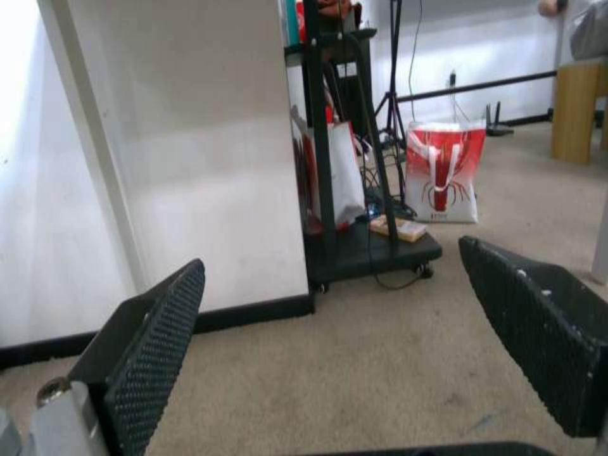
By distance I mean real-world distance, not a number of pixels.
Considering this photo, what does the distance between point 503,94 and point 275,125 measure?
2.850 meters

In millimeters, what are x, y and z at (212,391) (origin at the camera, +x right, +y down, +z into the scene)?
(-219, 277, 719)

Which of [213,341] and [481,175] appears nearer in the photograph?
[213,341]

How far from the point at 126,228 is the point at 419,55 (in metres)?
2.693

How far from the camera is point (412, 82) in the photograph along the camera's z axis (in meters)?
2.762

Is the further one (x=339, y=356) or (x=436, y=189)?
(x=436, y=189)

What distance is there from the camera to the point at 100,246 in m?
0.831

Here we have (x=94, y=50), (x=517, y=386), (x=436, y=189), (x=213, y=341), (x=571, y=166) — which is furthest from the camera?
(x=571, y=166)

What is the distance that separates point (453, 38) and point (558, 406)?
3165 mm

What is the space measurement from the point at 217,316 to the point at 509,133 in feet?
9.245

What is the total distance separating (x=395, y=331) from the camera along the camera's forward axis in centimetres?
79.7

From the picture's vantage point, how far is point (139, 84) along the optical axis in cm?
72.5

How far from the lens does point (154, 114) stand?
0.745 m

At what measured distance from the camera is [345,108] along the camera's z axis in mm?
2662

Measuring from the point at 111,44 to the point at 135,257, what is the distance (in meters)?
0.381

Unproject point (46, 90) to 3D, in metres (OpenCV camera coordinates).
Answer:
(-0.620, -0.258, 0.720)

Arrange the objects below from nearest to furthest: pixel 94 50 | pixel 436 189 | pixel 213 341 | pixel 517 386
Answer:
pixel 517 386 < pixel 94 50 < pixel 213 341 < pixel 436 189

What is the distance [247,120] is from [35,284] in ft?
2.283

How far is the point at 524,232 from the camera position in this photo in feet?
3.756

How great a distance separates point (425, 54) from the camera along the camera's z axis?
2701mm

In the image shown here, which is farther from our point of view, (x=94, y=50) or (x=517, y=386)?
(x=94, y=50)

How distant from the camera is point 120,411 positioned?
0.222 ft

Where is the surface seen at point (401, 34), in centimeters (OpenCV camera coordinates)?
(82.4, -129.3, 264.3)
